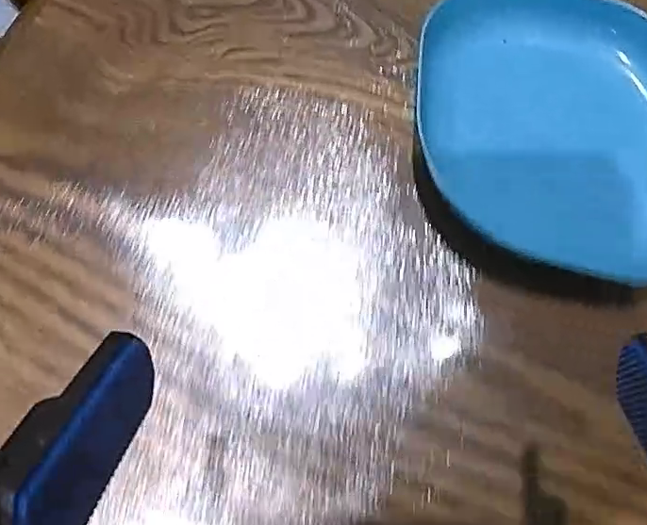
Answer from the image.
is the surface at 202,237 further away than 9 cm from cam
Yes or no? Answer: Yes
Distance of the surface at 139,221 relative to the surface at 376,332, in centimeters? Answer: About 10.0 cm
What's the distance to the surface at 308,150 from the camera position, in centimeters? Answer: About 22.8 cm
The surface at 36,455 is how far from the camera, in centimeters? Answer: About 7.7 cm
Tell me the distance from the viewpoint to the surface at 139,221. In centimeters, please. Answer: About 21.8 cm
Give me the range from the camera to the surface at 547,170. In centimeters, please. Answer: About 22.2 cm
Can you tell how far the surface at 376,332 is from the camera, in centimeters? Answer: About 20.7 cm
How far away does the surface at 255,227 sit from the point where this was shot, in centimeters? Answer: About 21.8 cm
